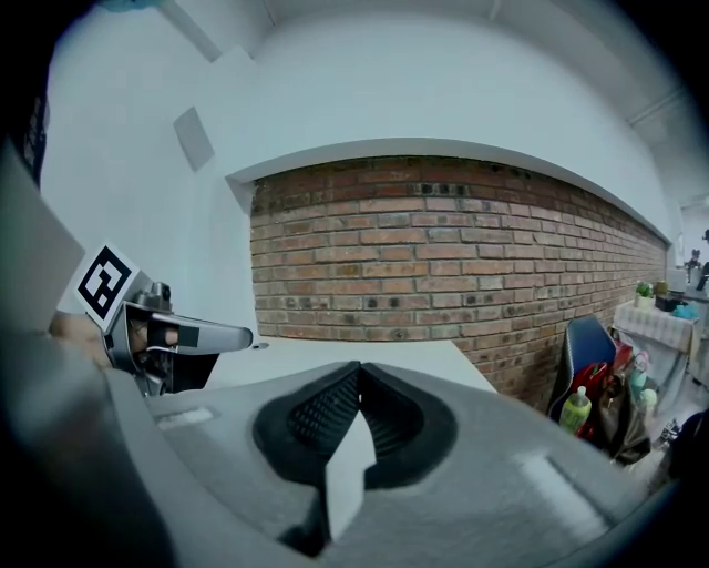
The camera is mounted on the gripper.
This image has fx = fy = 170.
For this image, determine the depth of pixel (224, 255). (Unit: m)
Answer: Its depth is about 0.54 m.
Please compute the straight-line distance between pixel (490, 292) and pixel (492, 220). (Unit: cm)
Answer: Close to 28 cm.
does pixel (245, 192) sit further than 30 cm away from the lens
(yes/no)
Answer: Yes.
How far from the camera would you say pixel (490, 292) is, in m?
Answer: 0.54 m, roughly.
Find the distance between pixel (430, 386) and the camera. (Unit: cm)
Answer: 7 cm or so.
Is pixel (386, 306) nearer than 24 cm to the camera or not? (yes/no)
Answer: No.
